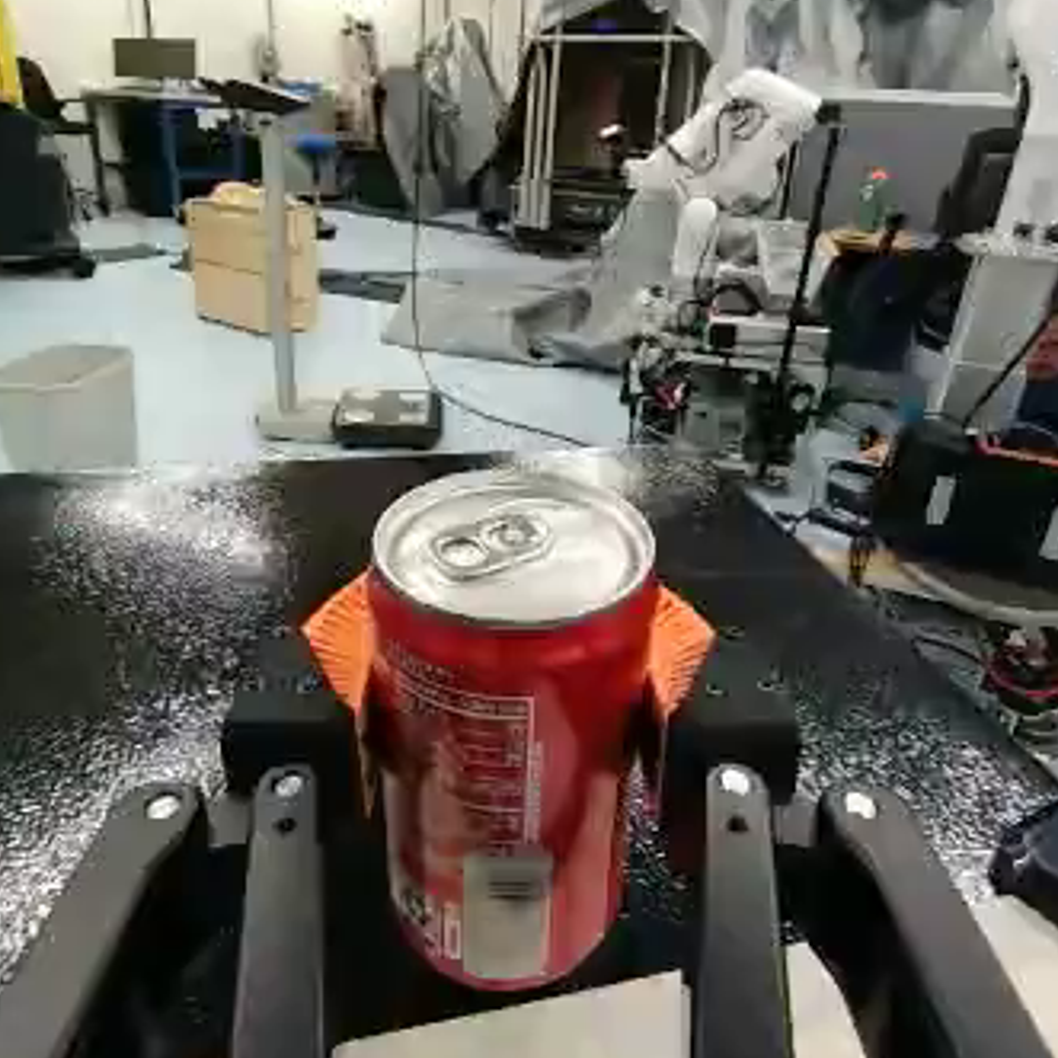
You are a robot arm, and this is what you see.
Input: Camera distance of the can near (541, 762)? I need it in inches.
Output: About 5.9 in
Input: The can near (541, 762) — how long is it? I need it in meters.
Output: About 0.119 m
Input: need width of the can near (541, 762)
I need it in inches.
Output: About 1.9 in
